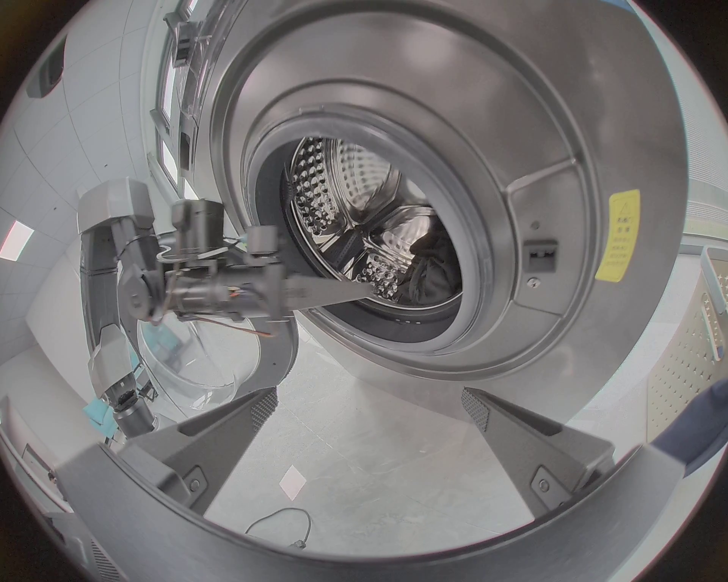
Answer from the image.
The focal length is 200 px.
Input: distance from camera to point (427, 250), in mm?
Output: Around 367 mm.
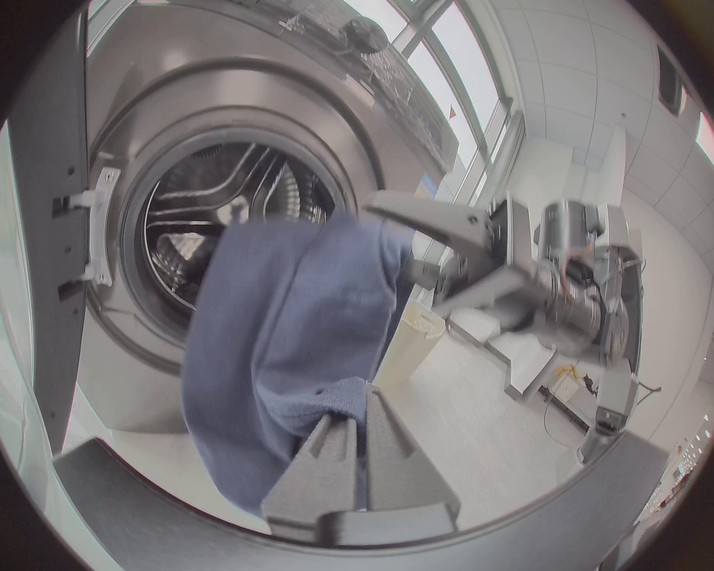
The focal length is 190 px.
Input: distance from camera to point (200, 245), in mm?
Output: Around 403 mm.
